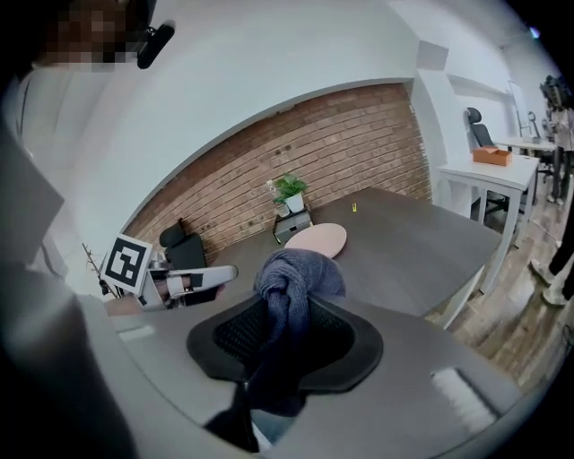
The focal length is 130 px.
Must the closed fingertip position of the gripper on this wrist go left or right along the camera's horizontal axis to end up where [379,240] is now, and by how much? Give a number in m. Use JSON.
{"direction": "right", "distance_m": 0.310}

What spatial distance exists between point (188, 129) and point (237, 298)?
3.220 feet

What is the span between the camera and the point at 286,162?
2.680 feet

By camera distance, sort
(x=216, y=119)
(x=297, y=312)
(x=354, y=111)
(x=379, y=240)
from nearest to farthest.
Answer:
(x=297, y=312), (x=379, y=240), (x=216, y=119), (x=354, y=111)

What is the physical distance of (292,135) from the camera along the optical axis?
0.757 metres

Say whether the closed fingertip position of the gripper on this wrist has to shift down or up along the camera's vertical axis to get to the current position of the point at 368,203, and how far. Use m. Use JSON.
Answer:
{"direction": "up", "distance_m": 0.165}

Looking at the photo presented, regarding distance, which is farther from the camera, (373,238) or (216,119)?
(216,119)

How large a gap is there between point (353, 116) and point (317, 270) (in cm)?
103.7

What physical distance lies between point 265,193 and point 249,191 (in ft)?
0.364

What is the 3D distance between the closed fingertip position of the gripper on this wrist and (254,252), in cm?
64.7

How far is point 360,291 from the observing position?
279 millimetres

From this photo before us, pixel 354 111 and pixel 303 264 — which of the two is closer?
pixel 303 264

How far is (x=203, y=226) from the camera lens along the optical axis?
97.3cm

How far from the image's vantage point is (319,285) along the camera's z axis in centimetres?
10.3

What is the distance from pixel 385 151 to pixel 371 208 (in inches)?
21.84

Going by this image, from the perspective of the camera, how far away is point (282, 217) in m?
0.804

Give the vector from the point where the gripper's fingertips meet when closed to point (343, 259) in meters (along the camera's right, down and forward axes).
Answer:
(0.185, 0.058, 0.291)

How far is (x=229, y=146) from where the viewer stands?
774 millimetres

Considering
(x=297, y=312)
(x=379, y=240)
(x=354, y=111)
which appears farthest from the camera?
(x=354, y=111)

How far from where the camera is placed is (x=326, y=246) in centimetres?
47.2

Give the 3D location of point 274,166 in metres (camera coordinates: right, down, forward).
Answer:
(-0.079, -0.371, 0.825)

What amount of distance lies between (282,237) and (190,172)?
0.827 m

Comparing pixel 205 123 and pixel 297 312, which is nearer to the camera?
pixel 297 312

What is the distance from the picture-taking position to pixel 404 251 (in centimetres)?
30.3

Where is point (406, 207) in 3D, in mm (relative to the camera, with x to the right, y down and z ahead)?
(503, -70, 457)

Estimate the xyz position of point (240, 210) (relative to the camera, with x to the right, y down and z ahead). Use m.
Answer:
(-0.329, -0.099, 0.926)

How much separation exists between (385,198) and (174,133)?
1296 mm
